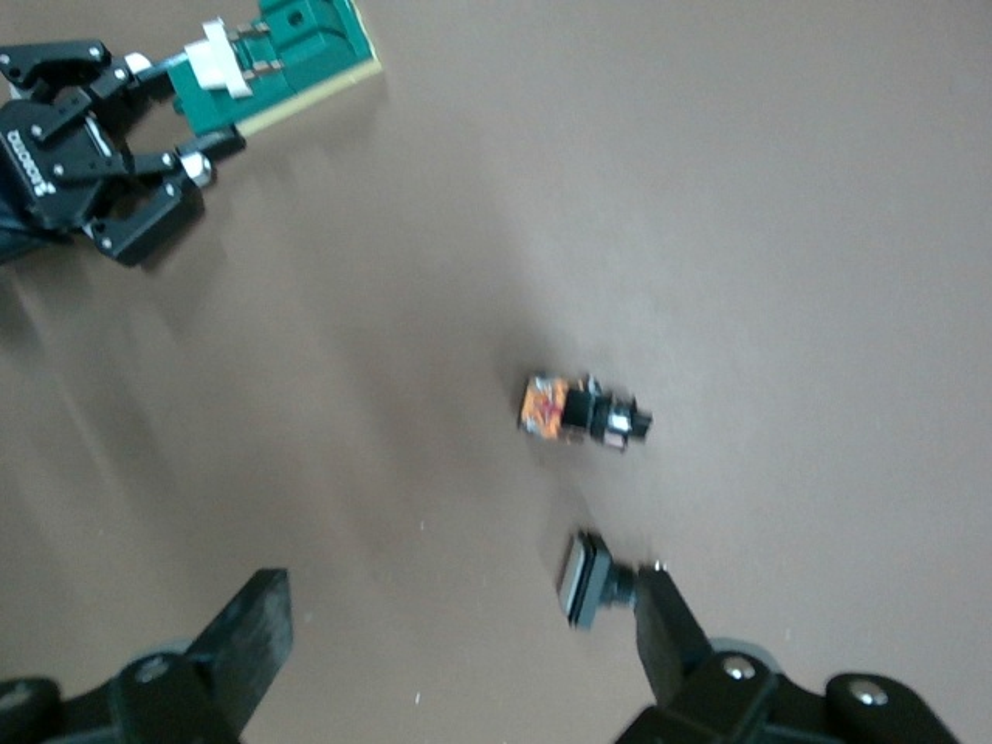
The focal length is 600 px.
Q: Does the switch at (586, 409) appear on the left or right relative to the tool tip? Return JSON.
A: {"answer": "right"}
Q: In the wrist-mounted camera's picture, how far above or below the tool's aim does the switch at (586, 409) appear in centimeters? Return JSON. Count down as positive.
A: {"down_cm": -1.7}
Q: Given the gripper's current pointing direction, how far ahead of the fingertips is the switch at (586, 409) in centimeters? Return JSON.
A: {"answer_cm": 19.1}
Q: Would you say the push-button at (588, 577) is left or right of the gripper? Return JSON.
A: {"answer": "right"}
